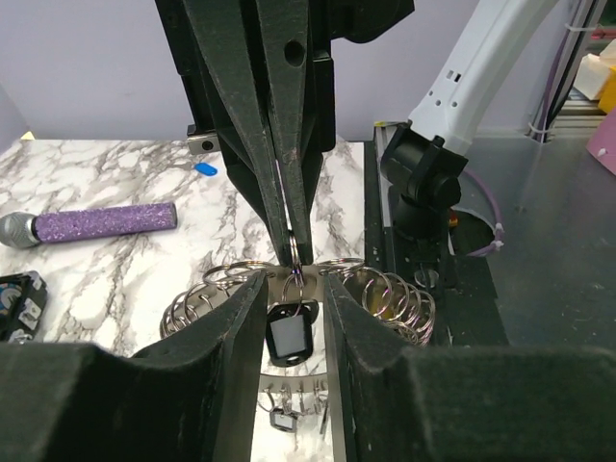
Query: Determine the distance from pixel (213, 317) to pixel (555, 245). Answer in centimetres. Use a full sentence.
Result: Pixel (213, 317) and pixel (555, 245) sit about 52.4cm from each other.
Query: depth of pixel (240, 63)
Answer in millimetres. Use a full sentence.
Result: From the lens, pixel (240, 63) is about 143mm away.
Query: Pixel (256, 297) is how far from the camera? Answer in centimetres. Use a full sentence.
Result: In this image, the depth of pixel (256, 297) is roughly 11.7cm.
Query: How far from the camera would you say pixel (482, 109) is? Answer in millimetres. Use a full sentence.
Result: Along the camera's viewing axis, pixel (482, 109) is 385mm out.
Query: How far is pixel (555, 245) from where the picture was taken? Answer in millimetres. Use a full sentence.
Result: The camera sees pixel (555, 245) at a depth of 491mm.
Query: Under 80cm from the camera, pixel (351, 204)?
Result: Yes.
